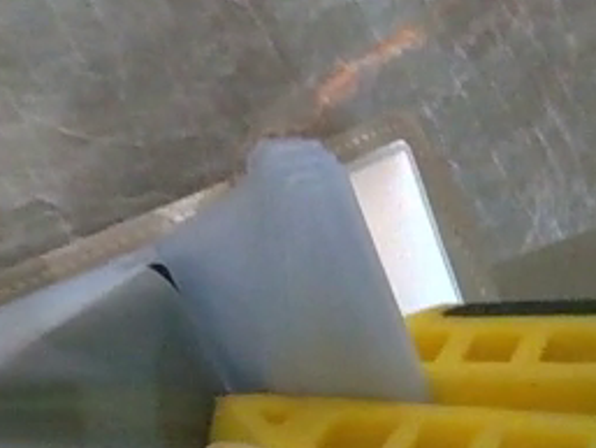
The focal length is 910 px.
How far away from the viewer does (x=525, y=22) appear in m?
0.291

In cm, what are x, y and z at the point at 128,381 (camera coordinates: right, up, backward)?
(-2.7, -2.5, -14.3)

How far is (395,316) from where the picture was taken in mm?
138

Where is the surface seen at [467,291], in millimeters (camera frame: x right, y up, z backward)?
(39, -16, -231)

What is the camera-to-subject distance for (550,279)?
0.734ft

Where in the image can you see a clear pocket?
[54, 388]

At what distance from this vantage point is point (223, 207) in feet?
0.470

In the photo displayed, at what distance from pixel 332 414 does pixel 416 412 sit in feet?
0.039

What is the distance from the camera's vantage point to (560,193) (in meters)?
0.278

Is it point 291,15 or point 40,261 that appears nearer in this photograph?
point 40,261

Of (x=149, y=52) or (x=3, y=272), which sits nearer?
(x=3, y=272)

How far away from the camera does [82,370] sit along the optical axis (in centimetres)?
13.8

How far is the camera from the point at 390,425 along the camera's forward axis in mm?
133

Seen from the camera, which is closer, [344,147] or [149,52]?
[149,52]

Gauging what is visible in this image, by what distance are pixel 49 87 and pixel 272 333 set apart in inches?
2.33

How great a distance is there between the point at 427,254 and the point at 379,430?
0.093 metres

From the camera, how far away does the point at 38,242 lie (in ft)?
0.490

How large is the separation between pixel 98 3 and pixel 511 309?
3.63 inches
